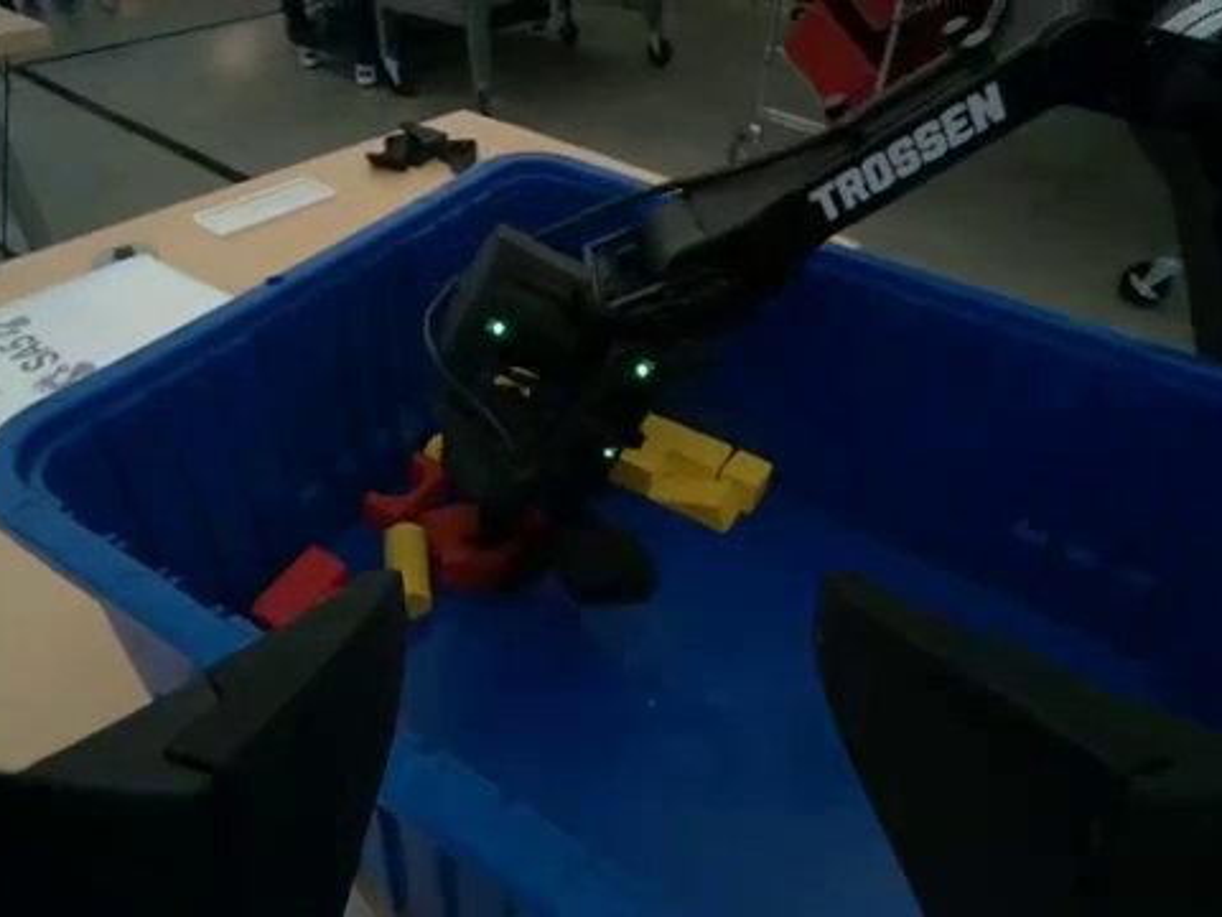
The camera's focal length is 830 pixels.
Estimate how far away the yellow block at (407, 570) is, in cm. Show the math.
Physical size: about 6.4 cm
Opposite edges: (404, 523), (411, 617)
Apparent size = sqrt((411 - 404)^2 + (617 - 523)^2) = 94 px
Depth = focal length * physical size / apparent size = 830 * 6.4 / 94 = 56.5 cm
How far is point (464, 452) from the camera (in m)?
0.464
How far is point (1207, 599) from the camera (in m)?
0.469
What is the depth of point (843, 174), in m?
0.393
